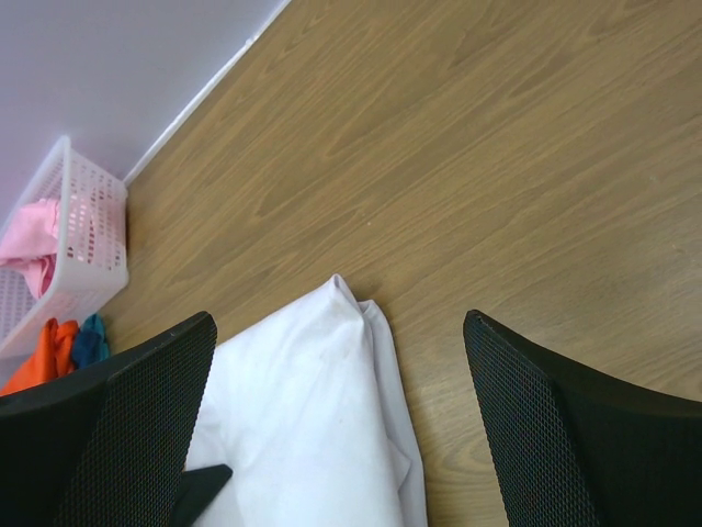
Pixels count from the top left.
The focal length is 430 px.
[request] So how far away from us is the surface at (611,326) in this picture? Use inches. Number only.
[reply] 9.2
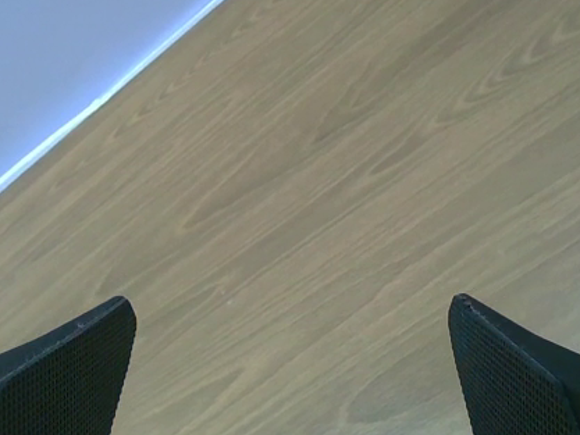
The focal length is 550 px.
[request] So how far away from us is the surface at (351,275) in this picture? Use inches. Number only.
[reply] 14.2
